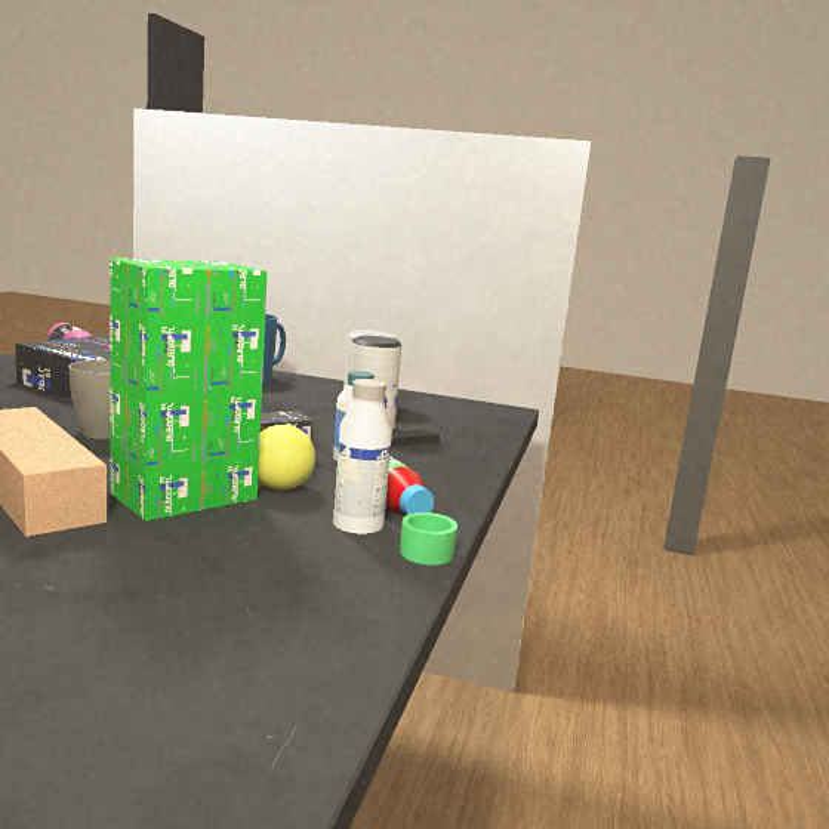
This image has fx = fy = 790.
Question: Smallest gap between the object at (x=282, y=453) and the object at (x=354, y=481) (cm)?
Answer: Roughly 5.7 centimetres

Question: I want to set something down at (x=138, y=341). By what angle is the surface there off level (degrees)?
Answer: Roughly 90 degrees

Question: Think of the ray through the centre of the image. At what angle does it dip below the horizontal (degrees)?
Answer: Roughly 14 degrees

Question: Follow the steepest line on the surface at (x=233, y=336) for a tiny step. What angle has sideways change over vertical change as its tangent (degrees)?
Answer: Roughly 0 degrees

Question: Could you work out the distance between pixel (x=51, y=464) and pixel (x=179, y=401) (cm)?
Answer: Roughly 11.7 centimetres

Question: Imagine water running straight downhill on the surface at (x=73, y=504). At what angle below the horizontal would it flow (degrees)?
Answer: Roughly 90 degrees

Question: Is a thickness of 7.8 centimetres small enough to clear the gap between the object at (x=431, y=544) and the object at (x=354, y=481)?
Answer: No

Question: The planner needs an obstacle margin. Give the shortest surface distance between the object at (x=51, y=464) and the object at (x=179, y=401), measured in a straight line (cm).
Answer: Roughly 2.7 centimetres

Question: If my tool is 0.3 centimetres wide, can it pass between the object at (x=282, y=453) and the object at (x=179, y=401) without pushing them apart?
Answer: Yes

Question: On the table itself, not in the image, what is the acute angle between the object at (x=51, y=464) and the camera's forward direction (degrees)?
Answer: Roughly 41 degrees

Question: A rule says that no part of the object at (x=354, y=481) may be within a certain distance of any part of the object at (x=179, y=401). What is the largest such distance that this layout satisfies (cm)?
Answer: Roughly 8.6 centimetres

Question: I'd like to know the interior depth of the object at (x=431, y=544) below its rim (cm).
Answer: Roughly 2.6 centimetres

